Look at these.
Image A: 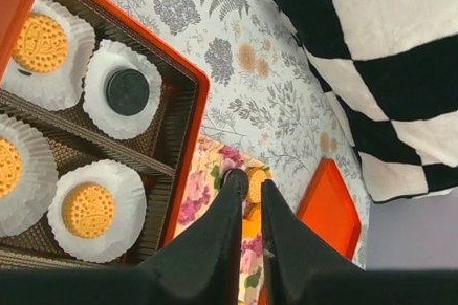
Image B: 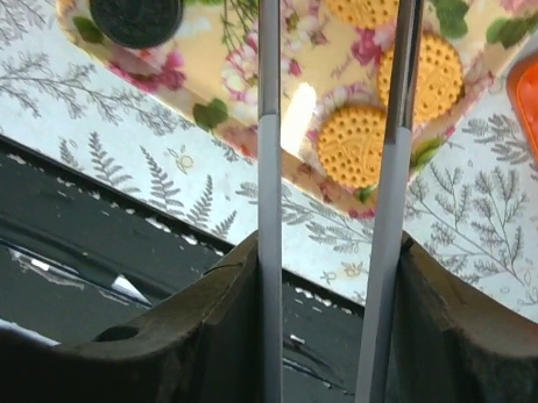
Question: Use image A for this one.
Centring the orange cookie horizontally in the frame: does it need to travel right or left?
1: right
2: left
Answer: 1: right

